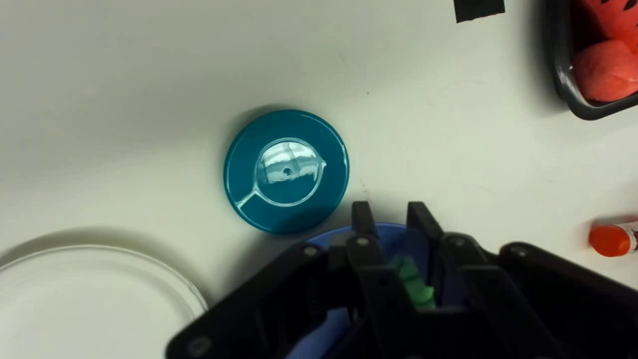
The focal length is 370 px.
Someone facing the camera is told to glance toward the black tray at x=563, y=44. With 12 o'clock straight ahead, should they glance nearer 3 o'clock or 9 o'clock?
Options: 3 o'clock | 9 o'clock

9 o'clock

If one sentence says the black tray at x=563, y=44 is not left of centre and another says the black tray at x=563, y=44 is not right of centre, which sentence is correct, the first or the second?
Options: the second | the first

the first

